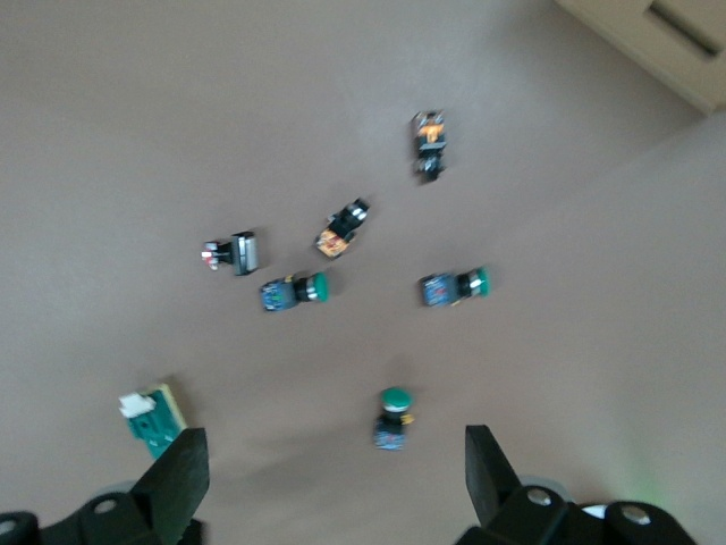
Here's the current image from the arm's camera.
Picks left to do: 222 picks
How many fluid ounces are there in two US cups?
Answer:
There are 16 US fluid ounces in two US cups.
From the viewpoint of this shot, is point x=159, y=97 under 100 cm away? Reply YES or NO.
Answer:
YES.
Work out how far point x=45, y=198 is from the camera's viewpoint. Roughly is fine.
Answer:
Roughly 54 cm.
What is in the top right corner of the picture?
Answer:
A beige box-like object with a dark slot
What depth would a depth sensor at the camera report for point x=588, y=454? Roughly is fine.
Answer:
62 cm.
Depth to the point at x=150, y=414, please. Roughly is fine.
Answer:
About 55 cm.
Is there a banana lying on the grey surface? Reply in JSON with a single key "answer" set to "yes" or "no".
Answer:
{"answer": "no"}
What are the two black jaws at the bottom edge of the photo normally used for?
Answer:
They are used for gripping and picking up objects.
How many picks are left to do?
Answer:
222 picks
